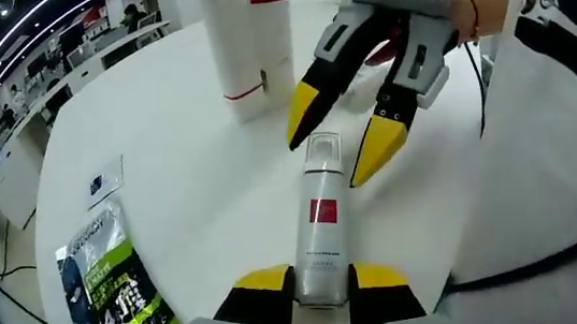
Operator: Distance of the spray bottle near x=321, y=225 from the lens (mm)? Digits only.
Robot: 114
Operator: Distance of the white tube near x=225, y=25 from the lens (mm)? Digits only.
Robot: 154
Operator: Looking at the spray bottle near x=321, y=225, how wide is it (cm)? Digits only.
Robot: 2.6
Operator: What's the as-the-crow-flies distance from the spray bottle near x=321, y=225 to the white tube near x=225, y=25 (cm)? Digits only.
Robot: 17.3
